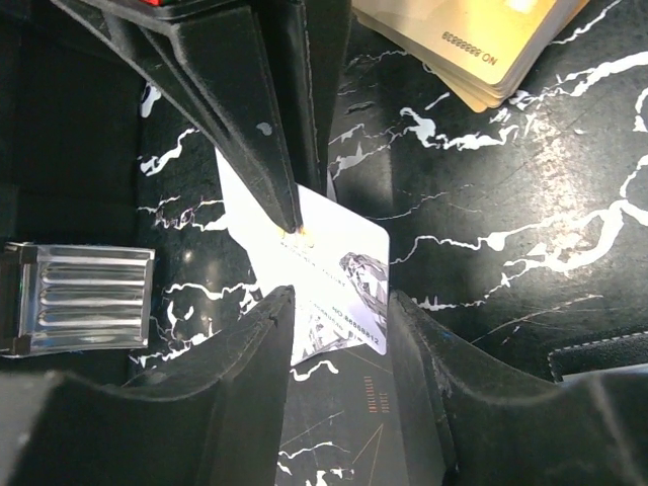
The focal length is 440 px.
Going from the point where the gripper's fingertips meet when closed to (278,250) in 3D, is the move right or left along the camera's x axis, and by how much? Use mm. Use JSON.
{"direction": "left", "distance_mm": 24}

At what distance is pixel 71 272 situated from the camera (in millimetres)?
272

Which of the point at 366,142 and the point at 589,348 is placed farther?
the point at 366,142

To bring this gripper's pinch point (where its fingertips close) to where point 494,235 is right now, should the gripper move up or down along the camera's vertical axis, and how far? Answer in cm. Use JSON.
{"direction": "up", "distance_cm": 2.2}

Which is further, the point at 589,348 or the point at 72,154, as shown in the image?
the point at 72,154

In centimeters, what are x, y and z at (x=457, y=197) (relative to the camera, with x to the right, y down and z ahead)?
(5.4, -1.8, 17.4)

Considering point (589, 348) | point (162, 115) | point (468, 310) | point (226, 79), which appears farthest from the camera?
point (162, 115)

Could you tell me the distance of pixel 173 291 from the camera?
298mm

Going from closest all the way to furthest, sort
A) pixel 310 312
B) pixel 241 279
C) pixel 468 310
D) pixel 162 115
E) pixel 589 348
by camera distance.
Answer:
1. pixel 589 348
2. pixel 468 310
3. pixel 310 312
4. pixel 241 279
5. pixel 162 115

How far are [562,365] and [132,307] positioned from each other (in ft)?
0.834

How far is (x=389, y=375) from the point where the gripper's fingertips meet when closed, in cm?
4.5

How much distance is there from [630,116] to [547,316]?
0.071 meters

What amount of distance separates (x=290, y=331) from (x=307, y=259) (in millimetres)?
40

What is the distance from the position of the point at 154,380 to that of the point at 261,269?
0.462 ft

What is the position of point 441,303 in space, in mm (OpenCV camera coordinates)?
(48, 24, 176)

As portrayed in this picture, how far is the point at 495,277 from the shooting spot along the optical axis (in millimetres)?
162

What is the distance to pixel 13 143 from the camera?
254mm

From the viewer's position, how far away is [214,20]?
0.347ft

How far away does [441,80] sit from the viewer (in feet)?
0.591

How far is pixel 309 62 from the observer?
13.0cm

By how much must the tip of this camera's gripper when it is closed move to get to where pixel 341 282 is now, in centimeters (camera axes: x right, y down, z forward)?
(0.2, -0.4, 1.2)

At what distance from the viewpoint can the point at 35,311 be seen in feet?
0.855

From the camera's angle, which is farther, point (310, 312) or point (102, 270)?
point (102, 270)

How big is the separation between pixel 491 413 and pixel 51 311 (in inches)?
11.27

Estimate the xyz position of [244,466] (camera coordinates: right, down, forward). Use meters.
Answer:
(-0.014, 0.040, 0.078)

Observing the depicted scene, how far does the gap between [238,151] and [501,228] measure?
10.0 cm

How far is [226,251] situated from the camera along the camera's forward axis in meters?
0.265
